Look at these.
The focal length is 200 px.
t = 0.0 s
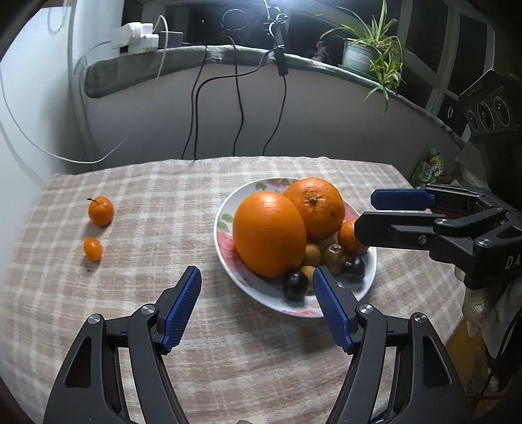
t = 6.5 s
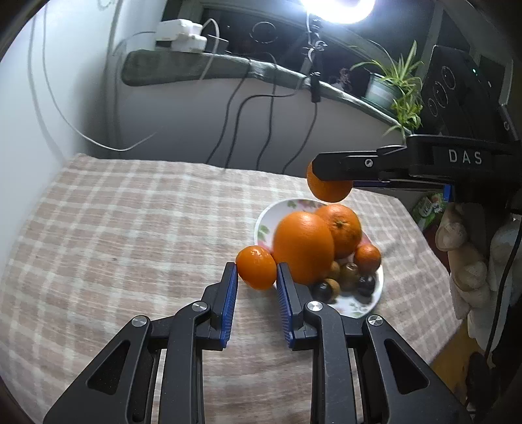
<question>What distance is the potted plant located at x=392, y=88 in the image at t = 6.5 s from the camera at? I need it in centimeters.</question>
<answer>~39.8cm.</answer>
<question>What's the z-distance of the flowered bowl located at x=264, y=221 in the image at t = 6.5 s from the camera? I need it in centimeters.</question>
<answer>~23.4cm.</answer>
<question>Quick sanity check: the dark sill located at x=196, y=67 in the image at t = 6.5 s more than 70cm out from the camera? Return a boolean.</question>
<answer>False</answer>
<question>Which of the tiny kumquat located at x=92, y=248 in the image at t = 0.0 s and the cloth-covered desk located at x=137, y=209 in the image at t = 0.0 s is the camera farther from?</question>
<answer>The cloth-covered desk.</answer>
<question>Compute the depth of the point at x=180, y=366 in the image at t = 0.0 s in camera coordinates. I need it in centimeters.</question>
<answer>~12.1cm.</answer>
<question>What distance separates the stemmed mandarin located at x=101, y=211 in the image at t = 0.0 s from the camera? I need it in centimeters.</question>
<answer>~19.0cm.</answer>
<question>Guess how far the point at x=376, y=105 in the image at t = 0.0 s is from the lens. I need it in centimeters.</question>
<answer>~43.3cm.</answer>
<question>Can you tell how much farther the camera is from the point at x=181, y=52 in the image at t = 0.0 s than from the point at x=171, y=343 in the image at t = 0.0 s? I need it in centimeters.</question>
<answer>~21.3cm.</answer>
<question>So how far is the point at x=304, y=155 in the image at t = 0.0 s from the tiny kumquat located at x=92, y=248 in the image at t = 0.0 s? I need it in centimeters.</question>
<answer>~51.8cm.</answer>
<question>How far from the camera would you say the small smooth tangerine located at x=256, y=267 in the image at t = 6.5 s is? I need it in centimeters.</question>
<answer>~11.2cm.</answer>
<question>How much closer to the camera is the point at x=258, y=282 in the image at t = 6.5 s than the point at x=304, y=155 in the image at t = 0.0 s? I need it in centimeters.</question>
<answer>41.2cm.</answer>
